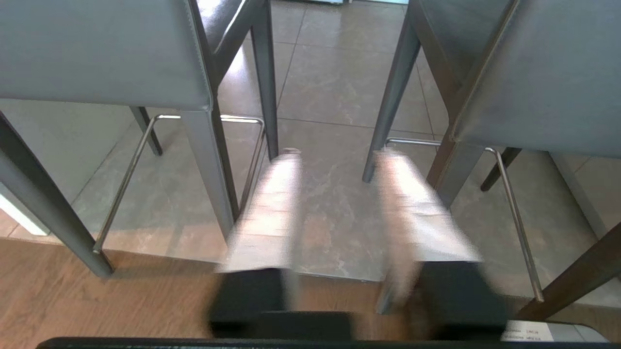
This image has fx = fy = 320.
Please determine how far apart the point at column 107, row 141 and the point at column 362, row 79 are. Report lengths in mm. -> 1013 mm
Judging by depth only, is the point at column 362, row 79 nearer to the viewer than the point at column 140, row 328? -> nope
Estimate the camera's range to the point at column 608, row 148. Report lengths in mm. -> 343 mm
